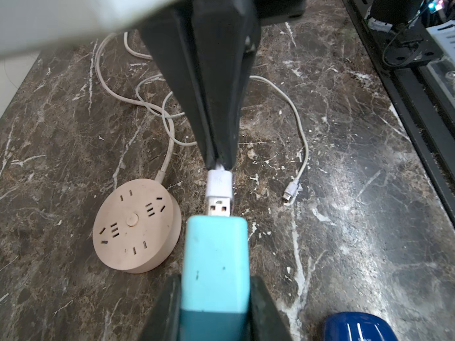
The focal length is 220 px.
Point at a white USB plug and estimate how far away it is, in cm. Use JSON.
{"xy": [219, 197], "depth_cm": 12.2}
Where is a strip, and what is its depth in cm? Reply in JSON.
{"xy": [135, 230], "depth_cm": 25.2}
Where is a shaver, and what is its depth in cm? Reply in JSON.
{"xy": [361, 336], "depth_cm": 17.1}
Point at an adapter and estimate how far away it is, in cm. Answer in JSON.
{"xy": [216, 258], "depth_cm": 8.5}
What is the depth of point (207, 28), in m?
0.087
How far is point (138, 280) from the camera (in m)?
0.254
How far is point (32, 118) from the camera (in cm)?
44.5
